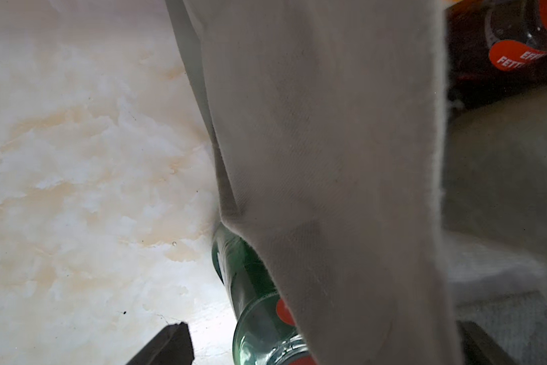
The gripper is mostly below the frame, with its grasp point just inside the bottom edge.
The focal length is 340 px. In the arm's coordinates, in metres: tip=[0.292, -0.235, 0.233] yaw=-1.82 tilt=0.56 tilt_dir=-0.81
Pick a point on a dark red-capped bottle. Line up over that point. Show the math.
Dark red-capped bottle: pixel (522, 18)
Where the gripper would land: (239, 216)
Gap right in the image ≈ 0.139 m
Gap up in the image ≈ 0.122 m
Image right, in the arm's axes = (cos(yaw), sin(yaw)) = (cos(-1.82), sin(-1.82)) = (-0.247, -0.969)
Image up, in the arm's axes = (-sin(yaw), cos(yaw)) = (0.969, -0.247)
Move = gap right × image right + gap up × image up = 0.139 × (-0.247, -0.969) + 0.122 × (0.969, -0.247) = (0.084, -0.165) m
New position = tip + move = (0.292, -0.235) + (0.084, -0.165) = (0.376, -0.400) m
Length of the move = √(0.084² + (-0.165)²) = 0.185 m
Lined up already (within 0.02 m)? 0.185 ≥ 0.02, so no
